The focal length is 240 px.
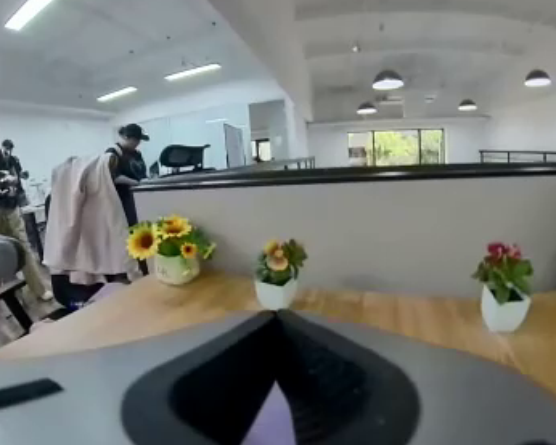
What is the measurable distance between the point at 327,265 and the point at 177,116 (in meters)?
5.612

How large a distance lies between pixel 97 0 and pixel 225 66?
9.288ft

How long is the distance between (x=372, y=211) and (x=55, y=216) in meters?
1.246

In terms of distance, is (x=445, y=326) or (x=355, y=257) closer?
(x=445, y=326)

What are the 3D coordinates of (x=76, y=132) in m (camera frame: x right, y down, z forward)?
(-4.885, -2.046, 4.553)

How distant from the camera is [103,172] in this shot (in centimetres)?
89.3

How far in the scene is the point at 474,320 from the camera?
371mm

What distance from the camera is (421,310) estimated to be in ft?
1.422

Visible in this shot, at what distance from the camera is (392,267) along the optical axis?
1.959ft

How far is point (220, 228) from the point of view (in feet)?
2.216

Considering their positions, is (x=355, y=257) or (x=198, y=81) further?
(x=198, y=81)

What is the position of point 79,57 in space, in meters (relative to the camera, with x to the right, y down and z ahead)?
(-3.794, -3.030, 3.144)

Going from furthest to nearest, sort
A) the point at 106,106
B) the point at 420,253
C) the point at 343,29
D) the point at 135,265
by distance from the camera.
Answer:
the point at 106,106, the point at 343,29, the point at 135,265, the point at 420,253

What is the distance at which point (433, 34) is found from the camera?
328.6 centimetres

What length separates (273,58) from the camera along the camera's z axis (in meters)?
2.328

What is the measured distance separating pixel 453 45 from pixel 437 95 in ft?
5.046

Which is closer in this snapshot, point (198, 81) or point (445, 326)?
point (445, 326)

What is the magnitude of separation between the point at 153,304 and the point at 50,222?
0.829m

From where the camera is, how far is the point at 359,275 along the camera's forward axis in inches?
24.39

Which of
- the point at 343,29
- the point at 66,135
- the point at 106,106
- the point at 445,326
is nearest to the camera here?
the point at 445,326

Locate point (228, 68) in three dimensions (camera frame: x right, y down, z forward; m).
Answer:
(-1.043, -3.254, 4.456)

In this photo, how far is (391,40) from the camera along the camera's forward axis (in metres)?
3.649

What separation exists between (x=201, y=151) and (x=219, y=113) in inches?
157.29
